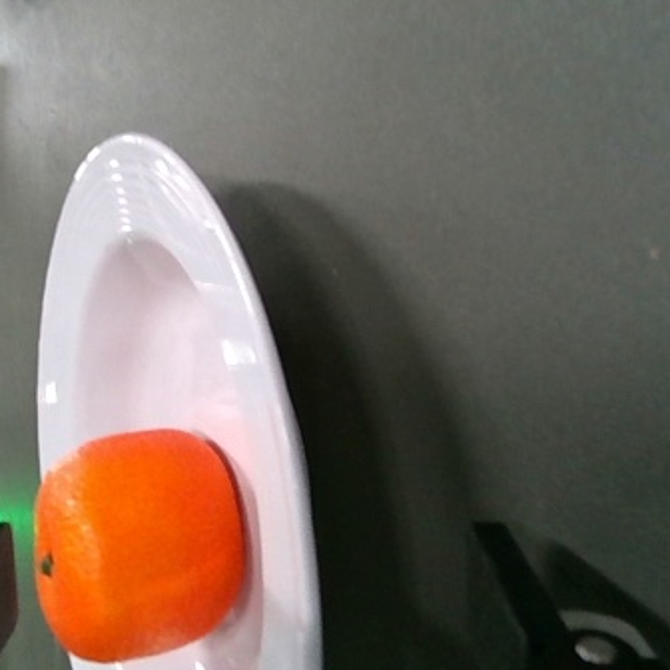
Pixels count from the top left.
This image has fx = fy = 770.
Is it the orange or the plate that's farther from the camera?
the plate
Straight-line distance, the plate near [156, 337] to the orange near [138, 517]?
roughly 81mm
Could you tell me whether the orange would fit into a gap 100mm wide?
yep
